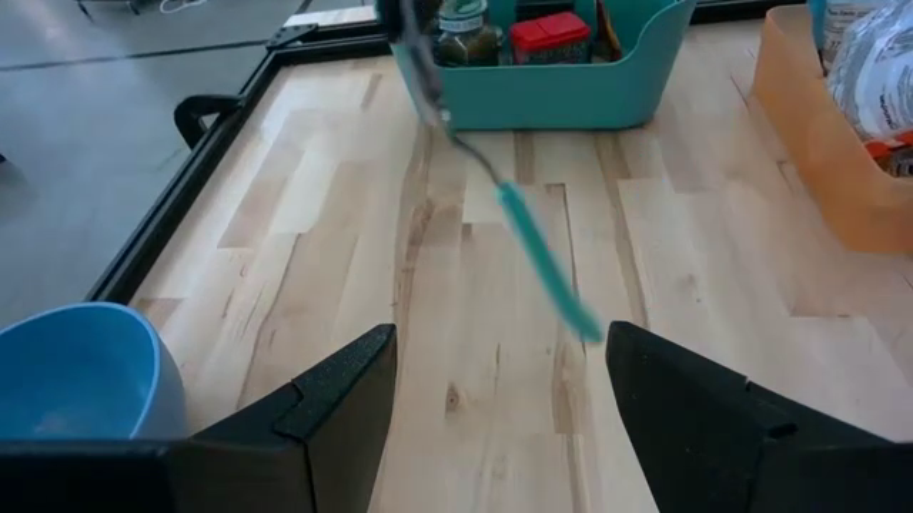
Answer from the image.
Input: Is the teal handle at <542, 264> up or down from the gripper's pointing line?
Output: down
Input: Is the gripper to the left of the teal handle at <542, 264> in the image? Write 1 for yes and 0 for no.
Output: 1
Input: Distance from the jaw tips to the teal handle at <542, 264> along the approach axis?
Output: roughly 8.6 inches
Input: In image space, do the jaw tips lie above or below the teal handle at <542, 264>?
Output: below
